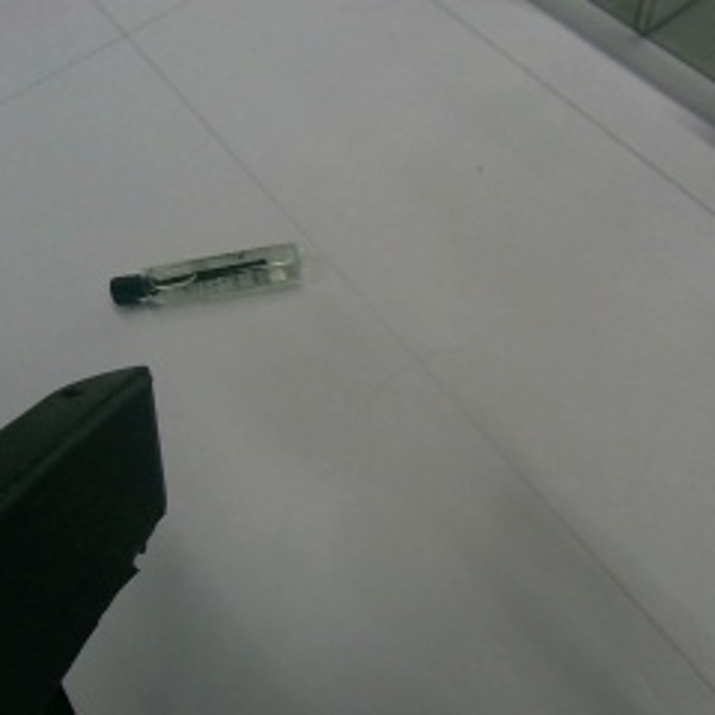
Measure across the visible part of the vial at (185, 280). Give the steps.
Actual size ≈ 5.2 cm
Opposite edges: (111, 293), (299, 262)
Apparent size = √((299 − 111)² + (293 − 262)²) = 191 px
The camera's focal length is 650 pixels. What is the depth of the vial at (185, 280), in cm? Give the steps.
Distance = focal length × actual size / apparent size = 650 × 5.2 / 191 = 17.7 cm
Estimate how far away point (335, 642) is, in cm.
14.2
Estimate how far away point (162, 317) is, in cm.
18.1
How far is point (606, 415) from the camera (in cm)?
16.0
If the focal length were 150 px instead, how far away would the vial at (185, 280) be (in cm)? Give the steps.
Distance = focal length × actual size / apparent size = 150 × 5.2 / 191 = 4.1 cm
